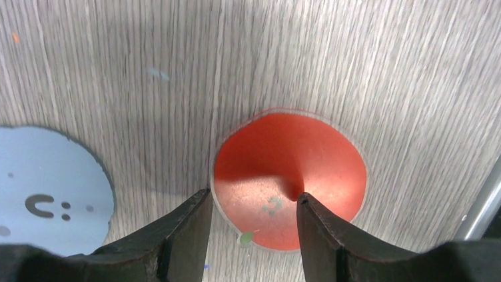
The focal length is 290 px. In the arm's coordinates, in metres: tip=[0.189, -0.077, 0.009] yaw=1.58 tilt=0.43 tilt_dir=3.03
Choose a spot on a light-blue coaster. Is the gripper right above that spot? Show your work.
Light-blue coaster: pixel (47, 201)
Spot straight below the gripper: (252, 195)
Gap right in the picture ≈ -0.102 m
Gap up in the picture ≈ 0.002 m
Picture right, in the arm's axes = (cos(yaw), sin(yaw)) = (cos(1.58), sin(1.58)) = (-0.009, 1.000)
Picture up, in the arm's axes = (-sin(yaw), cos(yaw)) = (-1.000, -0.009)
Move = gap right × picture right + gap up × picture up = -0.102 × (-0.009, 1.000) + 0.002 × (-1.000, -0.009) = (-0.001, -0.102) m
Goal = tip + move = (0.189, -0.077) + (-0.001, -0.102) = (0.188, -0.179) m
Distance to move = √((-0.001)² + (-0.102)²) = 0.102 m
Lined up (within 0.02 m)? 0.102 ≥ 0.02, so no
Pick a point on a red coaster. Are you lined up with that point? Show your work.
Red coaster: pixel (286, 157)
Spot straight below the gripper: (252, 195)
Gap right in the picture ≈ 0.017 m
Gap up in the picture ≈ 0.022 m
Picture right, in the arm's axes = (cos(yaw), sin(yaw)) = (cos(1.58), sin(1.58)) = (-0.009, 1.000)
Picture up, in the arm's axes = (-sin(yaw), cos(yaw)) = (-1.000, -0.009)
Move = gap right × picture right + gap up × picture up = 0.017 × (-0.009, 1.000) + 0.022 × (-1.000, -0.009) = (-0.022, 0.017) m
Goal = tip + move = (0.189, -0.077) + (-0.022, 0.017) = (0.167, -0.060) m
Distance to move = √((-0.022)² + 0.017²) = 0.028 m
Lined up (within 0.02 m)? 0.028 ≥ 0.02, so no
